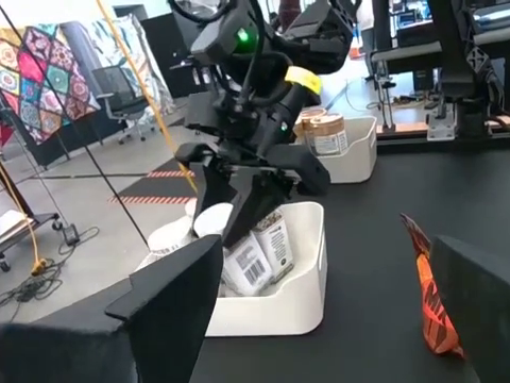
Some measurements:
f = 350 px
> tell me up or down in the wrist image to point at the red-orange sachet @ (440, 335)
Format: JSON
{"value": "down"}
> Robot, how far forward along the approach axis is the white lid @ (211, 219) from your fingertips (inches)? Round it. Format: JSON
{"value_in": 8}
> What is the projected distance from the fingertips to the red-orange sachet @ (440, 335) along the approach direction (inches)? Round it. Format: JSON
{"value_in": 5}
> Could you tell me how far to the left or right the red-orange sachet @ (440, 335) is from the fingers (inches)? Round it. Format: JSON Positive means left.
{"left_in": -4}
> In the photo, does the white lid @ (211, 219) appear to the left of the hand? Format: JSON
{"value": true}
